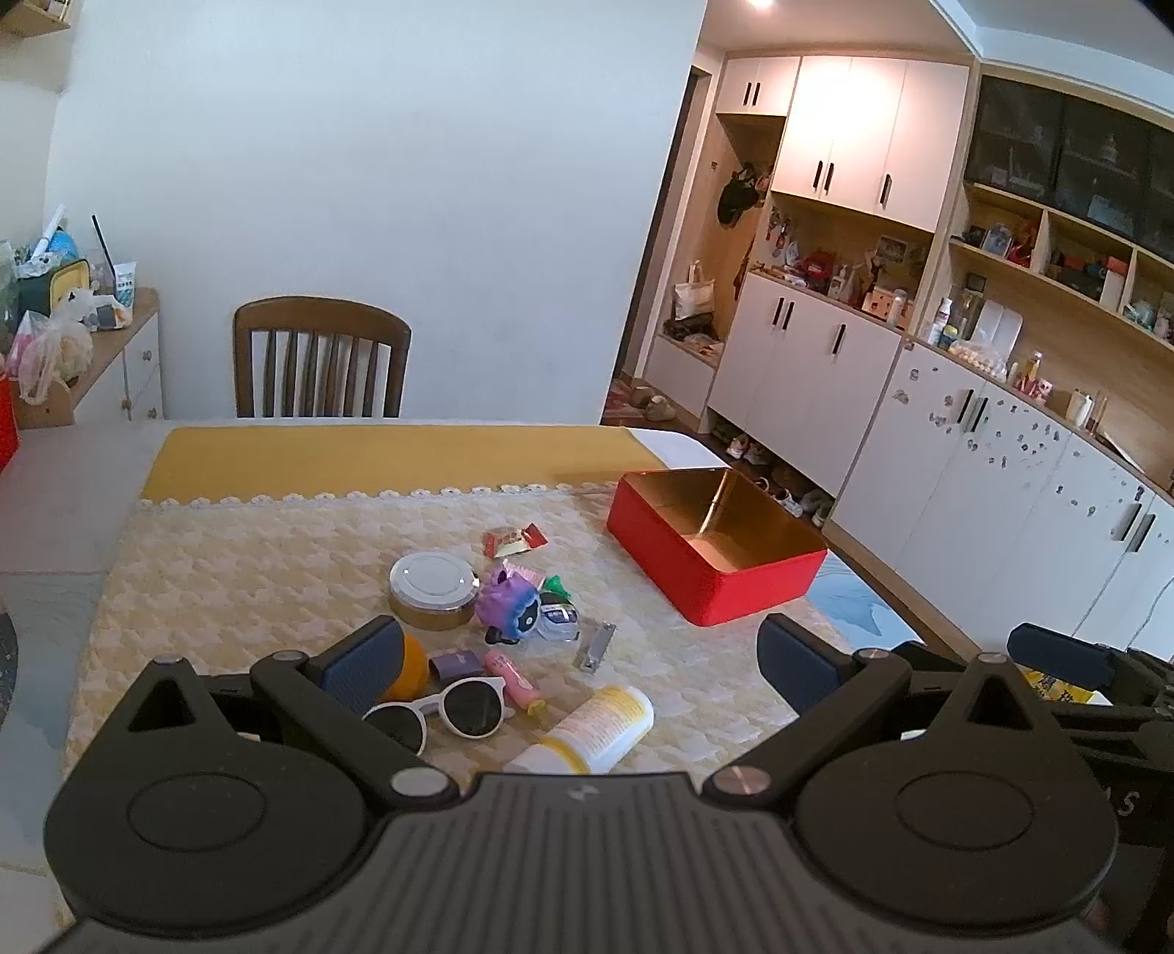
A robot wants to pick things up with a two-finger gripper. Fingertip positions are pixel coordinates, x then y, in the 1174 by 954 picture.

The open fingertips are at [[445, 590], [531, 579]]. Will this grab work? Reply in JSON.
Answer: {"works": false, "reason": "slips"}

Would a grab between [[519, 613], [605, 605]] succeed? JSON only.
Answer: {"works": false, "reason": "finger_hits_object"}

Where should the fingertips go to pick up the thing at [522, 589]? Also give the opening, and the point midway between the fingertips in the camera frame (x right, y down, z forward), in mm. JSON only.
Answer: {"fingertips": [[464, 607], [550, 624]], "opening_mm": 69, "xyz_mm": [-59, 99, 424]}

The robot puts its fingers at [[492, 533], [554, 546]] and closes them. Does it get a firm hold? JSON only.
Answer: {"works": false, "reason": "slips"}

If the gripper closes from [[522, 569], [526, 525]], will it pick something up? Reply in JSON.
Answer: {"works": true}

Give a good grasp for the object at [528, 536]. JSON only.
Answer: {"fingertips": [[489, 540], [552, 556]]}

